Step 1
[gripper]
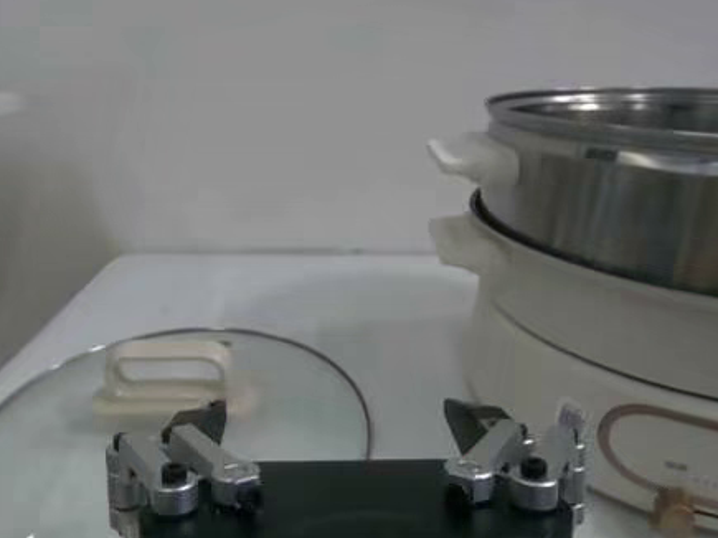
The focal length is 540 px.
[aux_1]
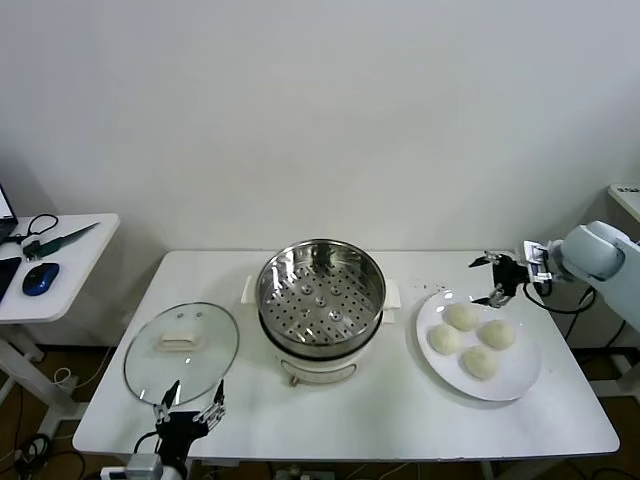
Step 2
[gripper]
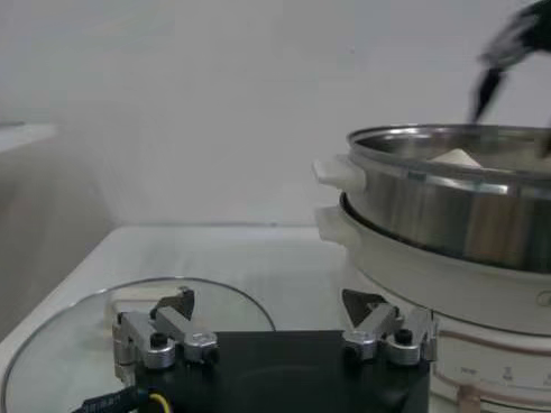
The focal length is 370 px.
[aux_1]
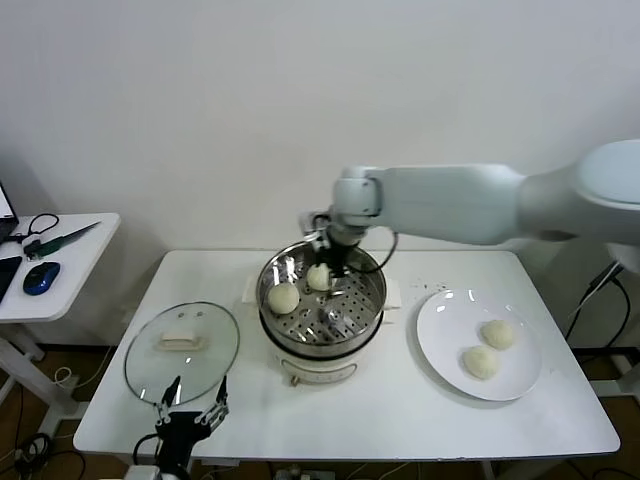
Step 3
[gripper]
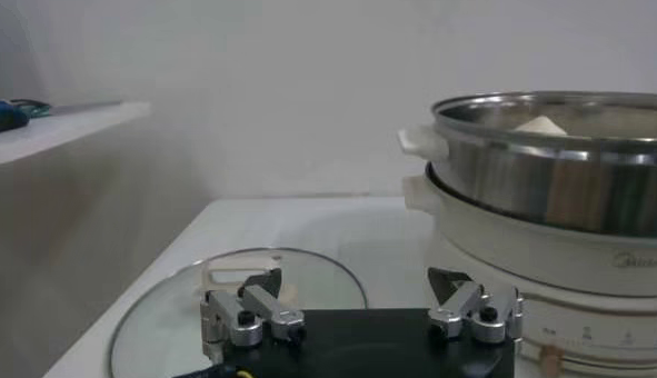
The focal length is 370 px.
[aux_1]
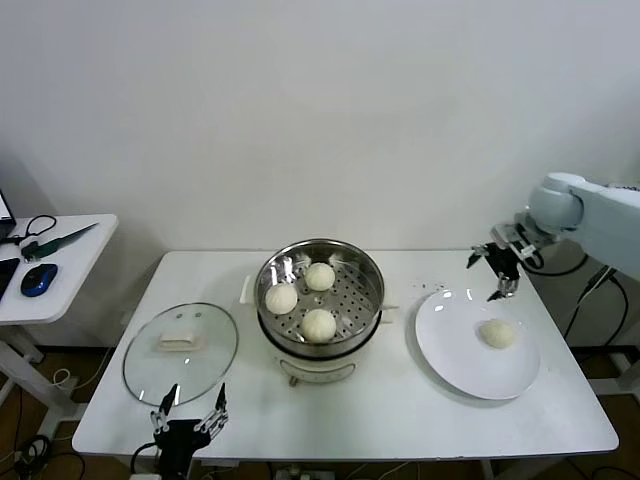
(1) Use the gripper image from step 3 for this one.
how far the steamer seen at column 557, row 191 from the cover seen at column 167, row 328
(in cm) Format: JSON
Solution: {"answer_cm": 41.1}
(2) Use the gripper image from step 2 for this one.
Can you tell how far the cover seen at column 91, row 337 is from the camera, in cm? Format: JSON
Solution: {"answer_cm": 41.0}
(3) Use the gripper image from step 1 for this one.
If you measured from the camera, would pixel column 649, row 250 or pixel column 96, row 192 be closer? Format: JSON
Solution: {"answer": "pixel column 649, row 250"}
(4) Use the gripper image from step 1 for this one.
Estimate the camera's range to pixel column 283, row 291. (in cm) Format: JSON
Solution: {"answer_cm": 61.1}
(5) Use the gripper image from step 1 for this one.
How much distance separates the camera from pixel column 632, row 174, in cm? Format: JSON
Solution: {"answer_cm": 26.9}
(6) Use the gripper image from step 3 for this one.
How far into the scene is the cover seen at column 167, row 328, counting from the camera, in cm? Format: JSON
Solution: {"answer_cm": 41.1}
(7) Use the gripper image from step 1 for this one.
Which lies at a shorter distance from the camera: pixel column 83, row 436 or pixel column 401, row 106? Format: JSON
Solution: {"answer": "pixel column 83, row 436"}
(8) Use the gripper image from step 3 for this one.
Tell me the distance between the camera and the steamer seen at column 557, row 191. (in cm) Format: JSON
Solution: {"answer_cm": 27.1}
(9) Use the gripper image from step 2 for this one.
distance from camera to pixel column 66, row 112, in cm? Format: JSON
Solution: {"answer_cm": 66.2}
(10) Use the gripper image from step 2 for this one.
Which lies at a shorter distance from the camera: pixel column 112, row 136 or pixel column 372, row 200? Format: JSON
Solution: {"answer": "pixel column 372, row 200"}
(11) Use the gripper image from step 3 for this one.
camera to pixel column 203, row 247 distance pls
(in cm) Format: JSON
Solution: {"answer_cm": 58.4}
